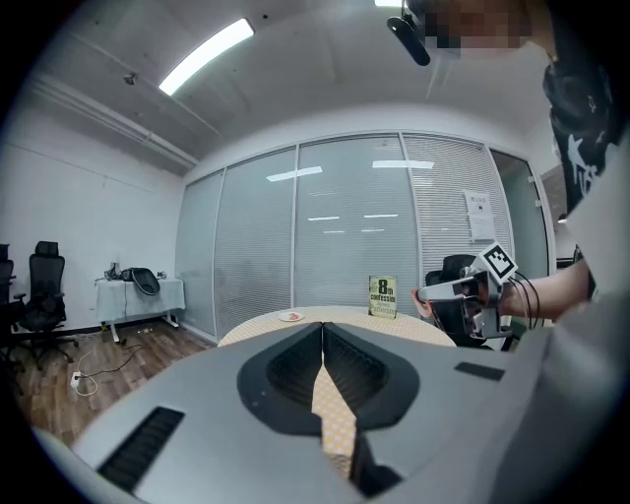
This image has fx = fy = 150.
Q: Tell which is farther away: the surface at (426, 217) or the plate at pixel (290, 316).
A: surface at (426, 217)
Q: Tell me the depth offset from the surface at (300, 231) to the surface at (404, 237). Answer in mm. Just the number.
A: -245
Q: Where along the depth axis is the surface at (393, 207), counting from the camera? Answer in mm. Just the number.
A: 1179
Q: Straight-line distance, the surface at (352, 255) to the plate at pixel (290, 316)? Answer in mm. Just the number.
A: 700
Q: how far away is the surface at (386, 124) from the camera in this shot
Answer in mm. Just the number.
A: 1228
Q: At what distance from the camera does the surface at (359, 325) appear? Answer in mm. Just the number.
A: 725
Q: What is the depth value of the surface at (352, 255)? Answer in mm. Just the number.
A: 1239
